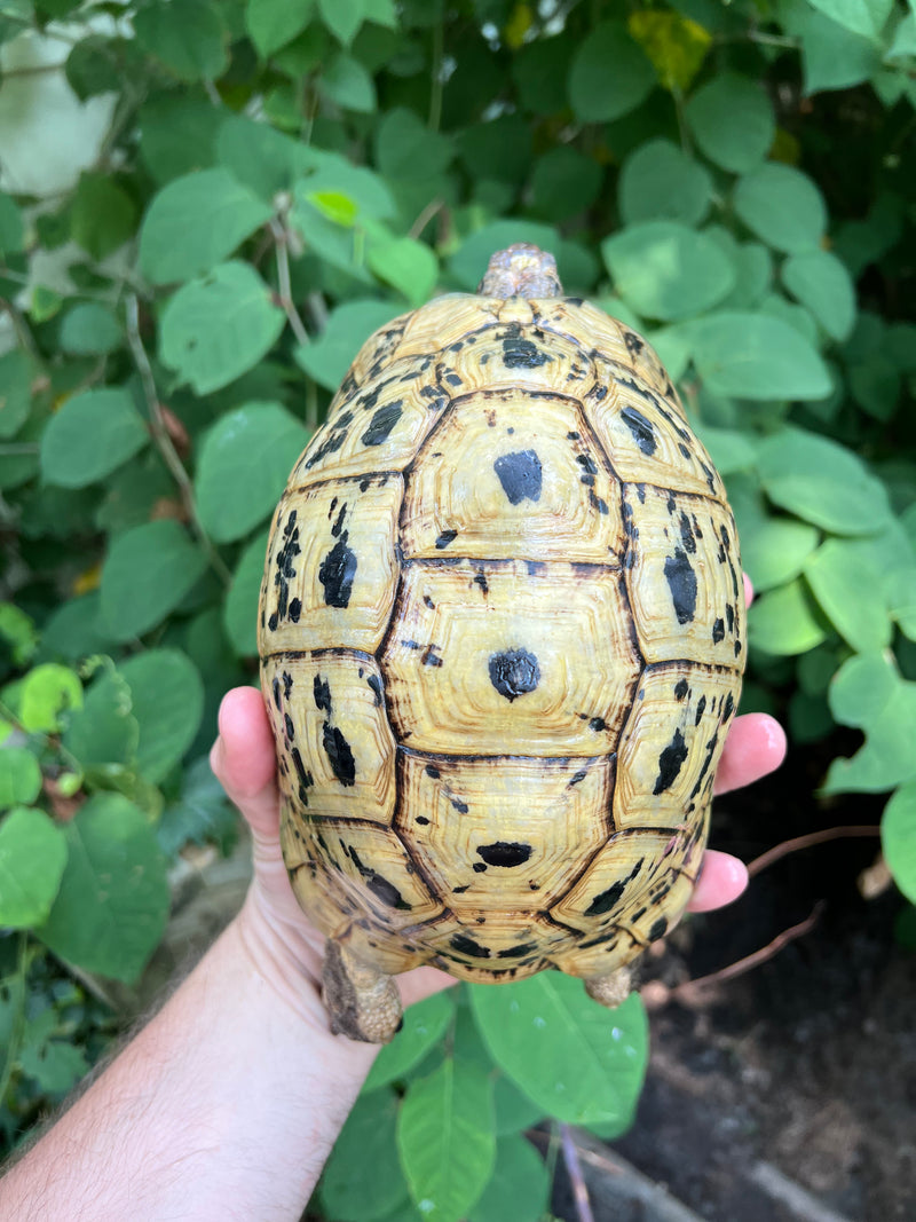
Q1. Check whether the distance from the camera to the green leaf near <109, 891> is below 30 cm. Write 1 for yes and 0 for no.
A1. 0

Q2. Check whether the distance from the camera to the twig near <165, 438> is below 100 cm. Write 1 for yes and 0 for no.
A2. 1

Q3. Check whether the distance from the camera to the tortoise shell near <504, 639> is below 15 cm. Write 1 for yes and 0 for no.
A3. 0

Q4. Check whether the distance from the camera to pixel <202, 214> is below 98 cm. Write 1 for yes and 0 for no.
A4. 1

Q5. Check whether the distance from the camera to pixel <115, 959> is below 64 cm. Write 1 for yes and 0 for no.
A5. 1

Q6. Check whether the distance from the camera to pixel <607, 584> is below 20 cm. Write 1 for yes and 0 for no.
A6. 0

